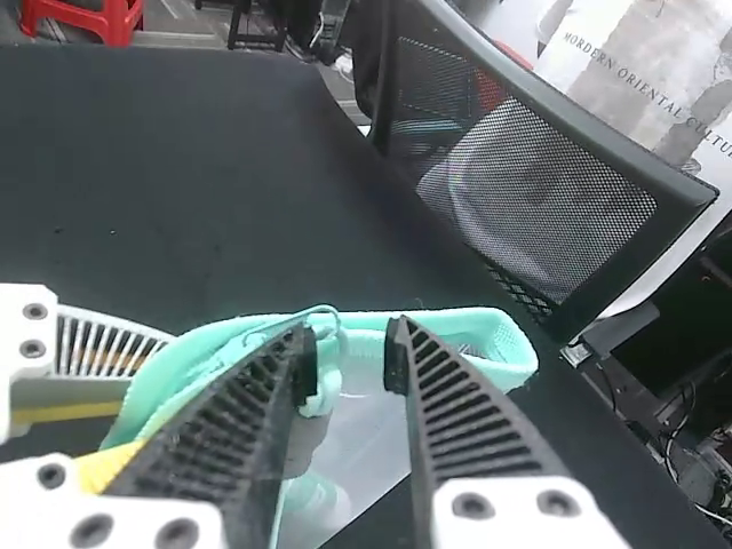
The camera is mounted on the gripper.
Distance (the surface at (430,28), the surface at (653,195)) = 31.7 centimeters
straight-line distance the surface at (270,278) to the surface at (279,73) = 36.2 centimeters
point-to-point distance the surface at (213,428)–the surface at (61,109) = 51.3 centimeters
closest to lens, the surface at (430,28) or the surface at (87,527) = the surface at (87,527)
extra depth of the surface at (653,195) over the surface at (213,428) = 42.4 centimeters
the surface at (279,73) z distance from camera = 68.9 centimeters
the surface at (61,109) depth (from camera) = 49.7 centimeters
